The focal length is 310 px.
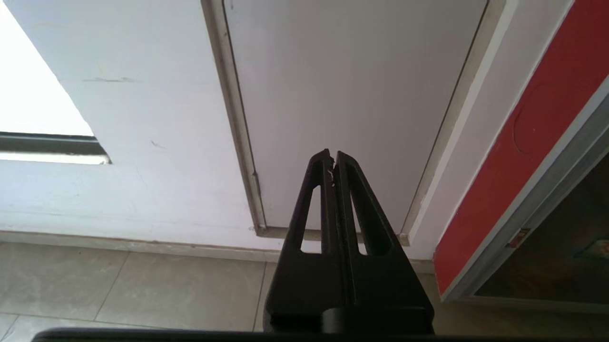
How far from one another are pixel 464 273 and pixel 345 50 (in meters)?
0.69

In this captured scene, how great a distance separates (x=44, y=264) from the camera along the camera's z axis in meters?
1.28

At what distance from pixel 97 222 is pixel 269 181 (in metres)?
0.74

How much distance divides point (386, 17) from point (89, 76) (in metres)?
0.67

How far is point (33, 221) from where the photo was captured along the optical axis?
1.25m

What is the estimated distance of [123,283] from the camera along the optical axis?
4.018 feet

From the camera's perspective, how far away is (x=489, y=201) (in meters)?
0.74

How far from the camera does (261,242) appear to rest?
119.0 cm

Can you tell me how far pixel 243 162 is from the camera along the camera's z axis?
91.2 centimetres

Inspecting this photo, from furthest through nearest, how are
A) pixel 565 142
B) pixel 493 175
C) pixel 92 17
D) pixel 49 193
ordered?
pixel 49 193, pixel 493 175, pixel 92 17, pixel 565 142

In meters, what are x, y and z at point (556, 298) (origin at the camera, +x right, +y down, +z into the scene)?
(0.772, 0.385, 0.934)

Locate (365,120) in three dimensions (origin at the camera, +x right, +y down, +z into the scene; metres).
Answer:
(0.155, -0.129, 0.775)

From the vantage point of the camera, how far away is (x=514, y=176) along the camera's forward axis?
657mm

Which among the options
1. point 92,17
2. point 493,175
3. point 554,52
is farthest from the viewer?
point 493,175

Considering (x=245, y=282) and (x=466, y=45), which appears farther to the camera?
(x=245, y=282)

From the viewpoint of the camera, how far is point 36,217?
4.027 ft

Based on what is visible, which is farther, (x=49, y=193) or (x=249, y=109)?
(x=49, y=193)

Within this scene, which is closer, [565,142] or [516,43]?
[565,142]

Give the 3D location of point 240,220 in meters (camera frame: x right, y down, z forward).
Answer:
(-0.221, 0.169, 1.092)

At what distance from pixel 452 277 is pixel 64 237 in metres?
1.51

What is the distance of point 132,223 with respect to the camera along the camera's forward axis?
3.842ft

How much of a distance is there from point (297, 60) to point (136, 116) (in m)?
0.44

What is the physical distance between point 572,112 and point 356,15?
0.41m
